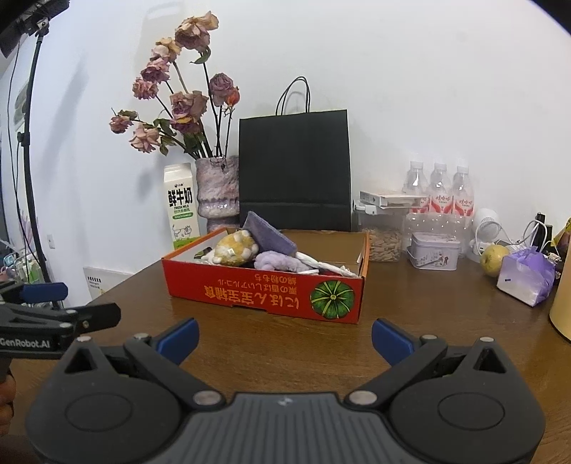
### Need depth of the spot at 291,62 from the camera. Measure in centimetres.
~55.3 centimetres.

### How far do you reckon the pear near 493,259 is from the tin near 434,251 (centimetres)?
~13.6 centimetres.

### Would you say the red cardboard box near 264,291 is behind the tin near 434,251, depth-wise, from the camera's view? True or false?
False.

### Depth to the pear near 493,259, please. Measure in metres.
~0.422 metres.

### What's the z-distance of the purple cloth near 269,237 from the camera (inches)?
~17.3 inches.

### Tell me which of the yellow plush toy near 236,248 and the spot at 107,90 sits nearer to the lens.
The yellow plush toy near 236,248.

